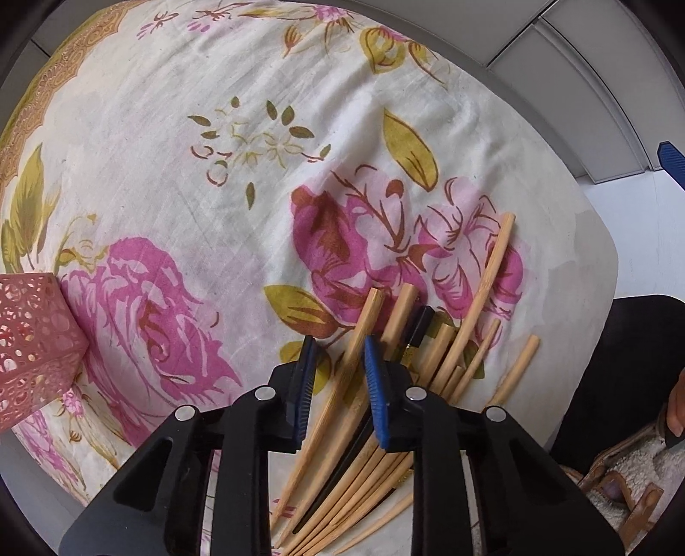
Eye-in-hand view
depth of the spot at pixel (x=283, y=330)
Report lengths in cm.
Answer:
12.7cm
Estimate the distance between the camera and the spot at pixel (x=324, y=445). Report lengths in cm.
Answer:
13.0cm
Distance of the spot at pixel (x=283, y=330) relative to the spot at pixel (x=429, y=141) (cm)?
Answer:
13.0cm
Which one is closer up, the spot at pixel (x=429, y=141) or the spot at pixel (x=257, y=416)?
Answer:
the spot at pixel (x=257, y=416)
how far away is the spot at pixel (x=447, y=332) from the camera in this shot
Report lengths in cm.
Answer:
13.2cm
